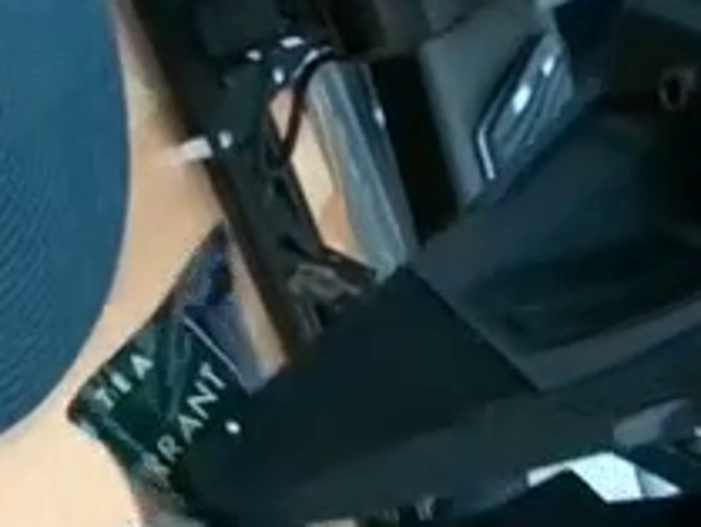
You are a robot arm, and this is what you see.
[request] The point at (x=454, y=438) is how far from the camera? I need it in centimeters. Roughly is fine.
[reply] 12
[request] The point at (x=293, y=508) is how far from the camera? I need it in centimeters. Roughly is fine.
[reply] 12
[request] The point at (x=196, y=317) is how far from the camera? I need it in centimeters. Roughly is fine.
[reply] 13
[request] The point at (x=595, y=448) is how far from the camera? I need it in centimeters. Roughly is fine.
[reply] 12
[request] The point at (x=48, y=203) is how far from the camera? I need it in centimeters. Roughly is fine.
[reply] 46
